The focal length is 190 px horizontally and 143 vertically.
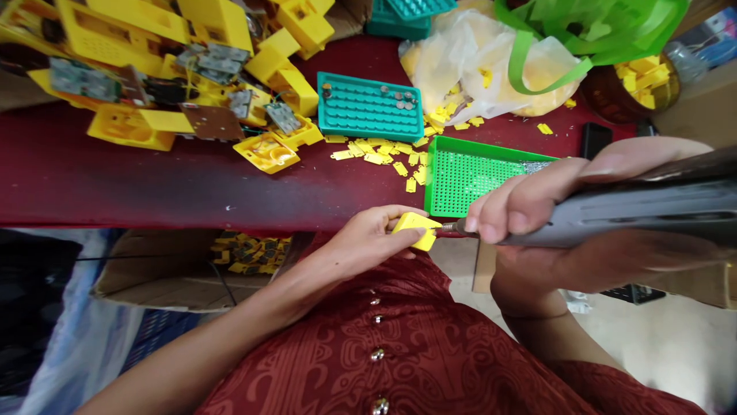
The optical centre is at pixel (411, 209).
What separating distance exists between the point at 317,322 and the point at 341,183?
194mm

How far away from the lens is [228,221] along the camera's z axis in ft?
0.698

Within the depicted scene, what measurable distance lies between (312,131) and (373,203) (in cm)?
13.1

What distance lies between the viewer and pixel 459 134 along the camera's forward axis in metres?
0.307

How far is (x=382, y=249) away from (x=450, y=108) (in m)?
0.310

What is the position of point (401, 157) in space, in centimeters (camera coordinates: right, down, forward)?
(-1.5, -10.0, 27.1)

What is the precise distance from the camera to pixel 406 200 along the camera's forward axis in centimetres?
26.7

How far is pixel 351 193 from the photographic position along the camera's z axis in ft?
0.817

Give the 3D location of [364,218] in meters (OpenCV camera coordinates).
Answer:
(-0.043, 0.011, 0.170)

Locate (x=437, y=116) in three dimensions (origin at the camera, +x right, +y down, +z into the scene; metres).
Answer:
(0.039, -0.183, 0.276)

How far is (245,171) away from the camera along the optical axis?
8.69 inches

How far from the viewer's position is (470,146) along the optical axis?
0.856ft

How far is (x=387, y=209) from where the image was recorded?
0.191 metres

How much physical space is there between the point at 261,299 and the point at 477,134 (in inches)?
15.24

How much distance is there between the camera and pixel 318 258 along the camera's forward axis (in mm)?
145

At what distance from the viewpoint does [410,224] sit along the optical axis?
7.58 inches

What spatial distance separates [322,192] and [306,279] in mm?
145
